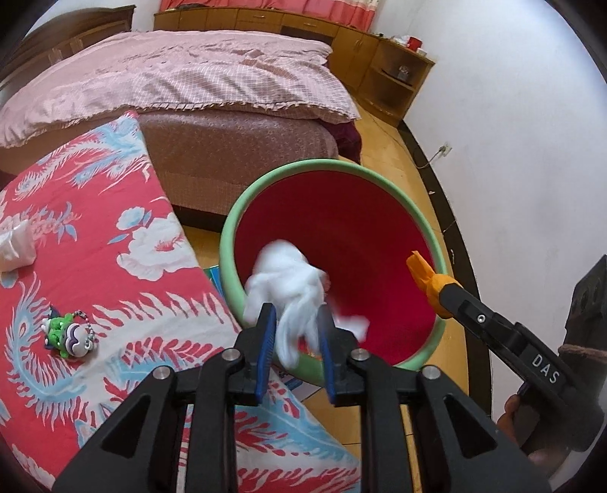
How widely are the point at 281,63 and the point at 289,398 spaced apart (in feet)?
2.466

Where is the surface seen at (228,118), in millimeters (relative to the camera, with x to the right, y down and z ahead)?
(-165, -302, 450)

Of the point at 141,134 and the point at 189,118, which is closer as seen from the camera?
the point at 141,134

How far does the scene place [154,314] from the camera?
0.118 metres

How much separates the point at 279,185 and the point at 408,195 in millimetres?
1252

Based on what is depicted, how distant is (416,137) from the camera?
1.559m

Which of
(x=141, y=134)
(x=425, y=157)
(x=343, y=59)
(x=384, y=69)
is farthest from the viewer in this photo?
(x=343, y=59)

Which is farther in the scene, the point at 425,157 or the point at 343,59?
the point at 343,59

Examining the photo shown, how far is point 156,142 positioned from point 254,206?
1.491ft

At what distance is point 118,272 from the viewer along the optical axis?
0.404ft

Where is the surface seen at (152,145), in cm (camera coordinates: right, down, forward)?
(-37.8, -27.0, 46.2)

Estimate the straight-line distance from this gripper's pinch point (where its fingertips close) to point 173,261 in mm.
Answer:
90

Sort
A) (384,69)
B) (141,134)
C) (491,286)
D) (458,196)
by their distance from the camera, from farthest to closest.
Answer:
1. (384,69)
2. (458,196)
3. (491,286)
4. (141,134)

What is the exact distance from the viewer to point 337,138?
1.797 ft

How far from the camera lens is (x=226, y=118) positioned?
45.0 cm

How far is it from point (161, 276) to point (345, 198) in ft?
0.777

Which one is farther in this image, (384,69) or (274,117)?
(384,69)

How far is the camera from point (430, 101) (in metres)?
1.366

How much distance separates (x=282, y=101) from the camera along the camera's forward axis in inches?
17.54

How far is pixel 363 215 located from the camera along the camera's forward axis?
0.306m

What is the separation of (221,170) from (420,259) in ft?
1.679

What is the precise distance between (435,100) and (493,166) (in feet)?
2.875

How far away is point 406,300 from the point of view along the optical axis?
0.868 ft

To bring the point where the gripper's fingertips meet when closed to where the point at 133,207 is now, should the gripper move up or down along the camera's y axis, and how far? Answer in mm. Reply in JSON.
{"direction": "up", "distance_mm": 70}

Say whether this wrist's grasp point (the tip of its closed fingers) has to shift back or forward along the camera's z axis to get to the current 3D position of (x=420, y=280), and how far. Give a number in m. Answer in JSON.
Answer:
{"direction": "forward", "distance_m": 0.041}

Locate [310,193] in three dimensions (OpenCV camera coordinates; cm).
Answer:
(1.2, -7.1, 28.2)

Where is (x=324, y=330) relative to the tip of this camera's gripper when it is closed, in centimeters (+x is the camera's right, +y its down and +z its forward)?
(1.0, -0.1, -3.5)
